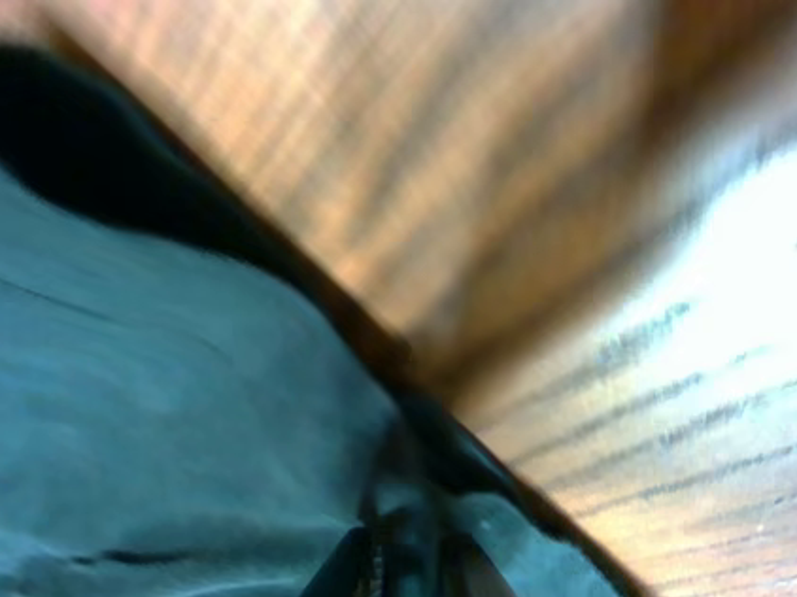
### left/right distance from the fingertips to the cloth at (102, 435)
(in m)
left: 0.065 m

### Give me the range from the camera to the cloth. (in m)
around 0.130 m

